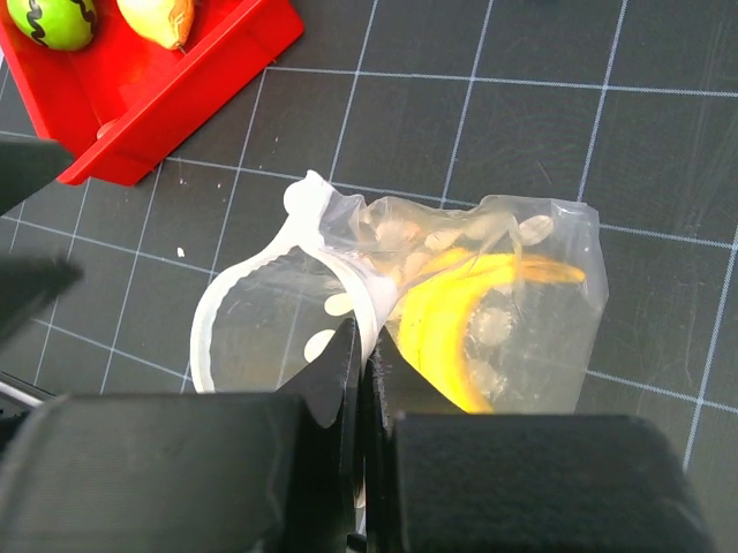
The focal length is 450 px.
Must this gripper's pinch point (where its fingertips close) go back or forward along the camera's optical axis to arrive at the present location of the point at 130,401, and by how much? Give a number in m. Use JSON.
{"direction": "back", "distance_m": 0.115}

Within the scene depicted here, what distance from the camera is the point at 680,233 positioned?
31.9cm

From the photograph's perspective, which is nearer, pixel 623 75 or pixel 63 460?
pixel 63 460

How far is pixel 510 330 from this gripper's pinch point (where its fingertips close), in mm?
210

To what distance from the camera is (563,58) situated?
360 mm

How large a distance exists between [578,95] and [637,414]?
0.802ft

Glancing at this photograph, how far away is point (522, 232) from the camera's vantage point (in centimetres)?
34.5

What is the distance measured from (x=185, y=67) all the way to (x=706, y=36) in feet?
1.353

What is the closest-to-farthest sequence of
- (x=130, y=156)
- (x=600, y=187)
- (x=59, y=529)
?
1. (x=59, y=529)
2. (x=600, y=187)
3. (x=130, y=156)

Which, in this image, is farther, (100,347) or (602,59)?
(100,347)

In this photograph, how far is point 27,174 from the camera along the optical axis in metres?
0.204

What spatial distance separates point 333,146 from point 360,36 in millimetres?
110

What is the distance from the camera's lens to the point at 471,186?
0.374 m

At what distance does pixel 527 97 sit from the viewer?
0.366 metres

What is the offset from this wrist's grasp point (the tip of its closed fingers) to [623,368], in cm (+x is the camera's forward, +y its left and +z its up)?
(17.2, -18.4, -4.8)

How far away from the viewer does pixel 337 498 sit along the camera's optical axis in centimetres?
6.4

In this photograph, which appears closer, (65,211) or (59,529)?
(59,529)

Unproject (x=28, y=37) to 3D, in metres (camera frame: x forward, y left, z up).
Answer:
(0.511, 0.390, 0.272)

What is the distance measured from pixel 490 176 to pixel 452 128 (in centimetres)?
5.5

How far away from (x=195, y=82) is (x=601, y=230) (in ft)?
1.221

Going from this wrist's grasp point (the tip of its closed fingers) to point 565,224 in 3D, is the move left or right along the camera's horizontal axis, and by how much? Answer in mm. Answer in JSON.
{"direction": "right", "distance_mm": 151}

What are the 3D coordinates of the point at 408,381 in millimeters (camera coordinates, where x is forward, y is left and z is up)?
(92, -8, -22)

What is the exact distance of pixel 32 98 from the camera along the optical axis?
459 mm

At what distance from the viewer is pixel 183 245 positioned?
46.9 cm

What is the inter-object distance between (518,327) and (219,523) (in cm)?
32.5

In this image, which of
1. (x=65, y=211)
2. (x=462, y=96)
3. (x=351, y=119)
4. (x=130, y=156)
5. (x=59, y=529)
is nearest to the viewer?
(x=59, y=529)

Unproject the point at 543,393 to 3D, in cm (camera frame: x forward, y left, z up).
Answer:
(32.9, -12.7, -8.6)
